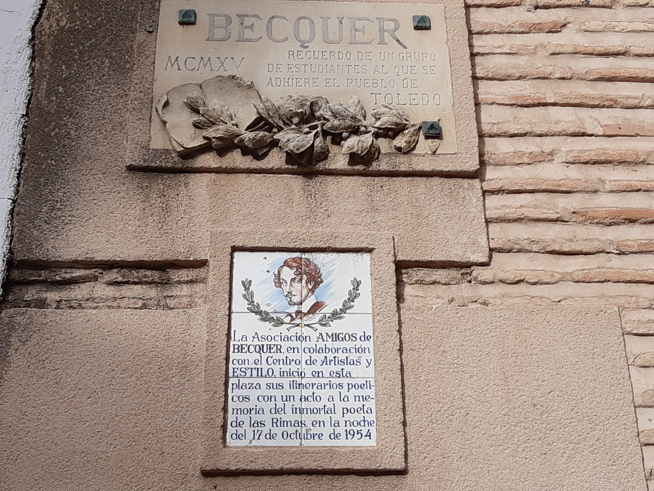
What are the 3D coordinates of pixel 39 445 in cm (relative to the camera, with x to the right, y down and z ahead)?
(-114, 79, 268)

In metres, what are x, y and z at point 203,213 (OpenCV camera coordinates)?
(-0.57, -0.15, 3.12)

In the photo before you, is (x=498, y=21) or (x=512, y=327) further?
(x=498, y=21)

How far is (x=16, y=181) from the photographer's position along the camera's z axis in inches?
124

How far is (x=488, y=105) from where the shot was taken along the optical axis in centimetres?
350

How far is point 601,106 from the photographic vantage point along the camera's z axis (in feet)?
11.4

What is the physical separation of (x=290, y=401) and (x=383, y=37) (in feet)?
6.43

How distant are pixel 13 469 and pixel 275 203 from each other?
154 cm

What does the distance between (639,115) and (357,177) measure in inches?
59.7

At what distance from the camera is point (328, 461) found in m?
2.67

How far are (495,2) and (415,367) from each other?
2.14 meters

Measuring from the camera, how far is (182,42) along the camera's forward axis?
3.49 metres

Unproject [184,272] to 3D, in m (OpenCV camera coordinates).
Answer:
(-0.65, 0.12, 3.07)

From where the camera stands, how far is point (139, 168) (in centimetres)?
318

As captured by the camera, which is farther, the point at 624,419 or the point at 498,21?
the point at 498,21

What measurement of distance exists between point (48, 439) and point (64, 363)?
0.30 meters

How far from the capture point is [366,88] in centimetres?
343

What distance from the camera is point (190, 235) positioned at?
307cm

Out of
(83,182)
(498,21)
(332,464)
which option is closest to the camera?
(332,464)

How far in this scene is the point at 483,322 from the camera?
2959 millimetres

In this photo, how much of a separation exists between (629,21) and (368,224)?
1.96 m

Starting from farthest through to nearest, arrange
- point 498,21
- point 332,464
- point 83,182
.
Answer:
point 498,21 → point 83,182 → point 332,464

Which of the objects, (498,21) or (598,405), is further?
(498,21)
